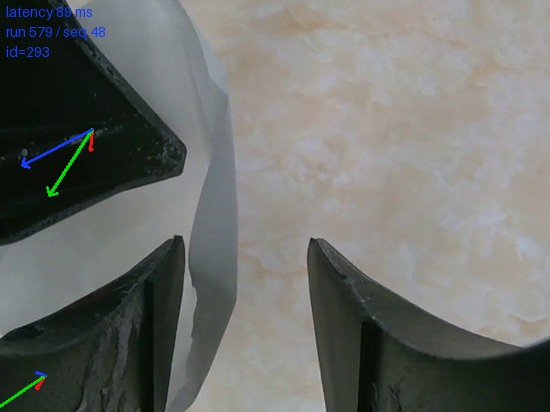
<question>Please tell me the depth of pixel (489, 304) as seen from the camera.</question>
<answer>31.6 cm.</answer>
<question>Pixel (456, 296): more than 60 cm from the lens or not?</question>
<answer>No.</answer>
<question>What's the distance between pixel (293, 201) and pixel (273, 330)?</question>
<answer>9.2 cm.</answer>
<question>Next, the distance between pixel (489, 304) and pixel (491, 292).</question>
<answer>0.8 cm.</answer>
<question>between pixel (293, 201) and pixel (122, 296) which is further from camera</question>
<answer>Pixel (293, 201).</answer>
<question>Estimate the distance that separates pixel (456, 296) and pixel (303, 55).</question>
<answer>21.8 cm.</answer>
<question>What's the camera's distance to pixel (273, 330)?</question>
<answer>30.3 cm.</answer>
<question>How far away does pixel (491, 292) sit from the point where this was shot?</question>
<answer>31.8 cm.</answer>
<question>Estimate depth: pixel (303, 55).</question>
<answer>36.0 cm.</answer>
